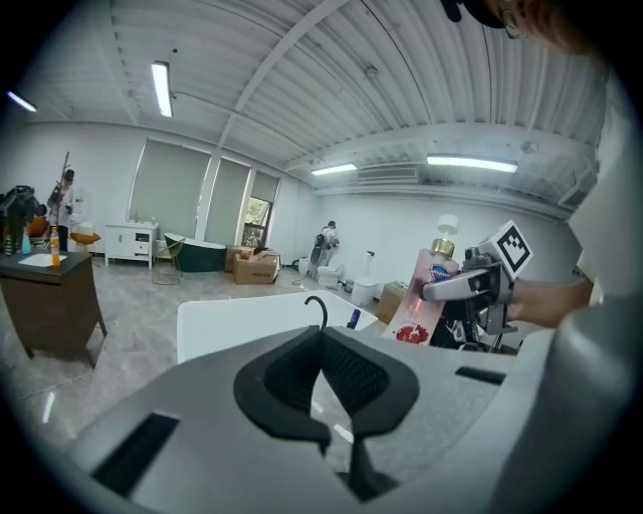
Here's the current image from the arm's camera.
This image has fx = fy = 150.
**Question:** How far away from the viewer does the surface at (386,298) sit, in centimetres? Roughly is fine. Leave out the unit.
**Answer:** 245

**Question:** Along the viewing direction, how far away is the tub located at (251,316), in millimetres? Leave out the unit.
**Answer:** 1204

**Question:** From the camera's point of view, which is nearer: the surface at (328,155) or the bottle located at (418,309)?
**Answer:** bottle located at (418,309)

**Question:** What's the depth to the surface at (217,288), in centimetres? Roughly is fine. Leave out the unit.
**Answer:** 230

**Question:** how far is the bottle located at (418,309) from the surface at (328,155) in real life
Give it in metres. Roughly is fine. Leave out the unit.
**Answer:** 3.23

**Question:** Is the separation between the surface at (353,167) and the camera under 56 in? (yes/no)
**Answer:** no

